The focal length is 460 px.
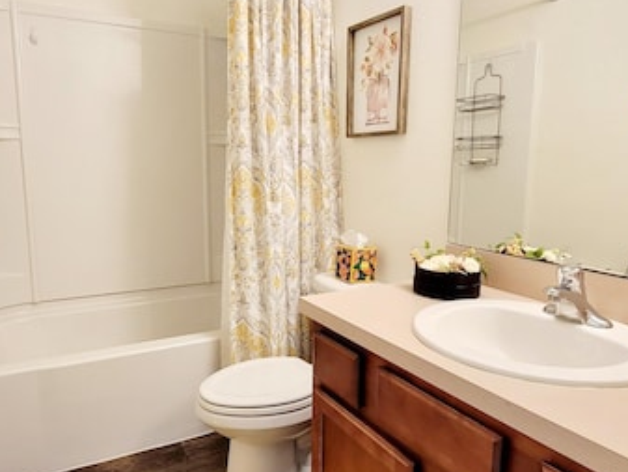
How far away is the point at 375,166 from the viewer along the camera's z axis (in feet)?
6.35

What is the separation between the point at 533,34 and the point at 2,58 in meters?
2.27

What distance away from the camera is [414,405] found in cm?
94

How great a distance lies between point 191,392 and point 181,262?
0.98m

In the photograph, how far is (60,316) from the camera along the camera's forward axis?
240 cm

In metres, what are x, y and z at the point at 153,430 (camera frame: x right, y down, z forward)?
(-0.66, 0.80, 1.88)

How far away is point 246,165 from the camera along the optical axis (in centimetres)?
188

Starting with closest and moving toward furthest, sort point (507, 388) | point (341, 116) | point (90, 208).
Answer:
point (507, 388)
point (341, 116)
point (90, 208)

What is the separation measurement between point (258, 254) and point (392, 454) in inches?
44.8

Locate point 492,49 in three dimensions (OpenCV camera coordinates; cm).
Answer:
(55, -57, 143)

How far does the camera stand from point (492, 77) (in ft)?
4.72

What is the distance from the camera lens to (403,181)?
181 centimetres

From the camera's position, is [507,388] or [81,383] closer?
[507,388]

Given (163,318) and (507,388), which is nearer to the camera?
(507,388)

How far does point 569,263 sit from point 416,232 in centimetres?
60

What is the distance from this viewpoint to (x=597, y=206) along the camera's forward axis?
3.93ft

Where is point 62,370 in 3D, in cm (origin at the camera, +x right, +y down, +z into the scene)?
(-94, 50, 168)

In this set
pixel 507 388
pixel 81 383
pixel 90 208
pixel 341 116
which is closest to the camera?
pixel 507 388

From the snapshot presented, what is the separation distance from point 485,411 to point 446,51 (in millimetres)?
1248

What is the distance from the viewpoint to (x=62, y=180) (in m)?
2.35

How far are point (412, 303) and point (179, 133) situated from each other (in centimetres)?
187

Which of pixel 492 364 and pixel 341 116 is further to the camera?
pixel 341 116

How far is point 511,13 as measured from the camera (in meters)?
1.37
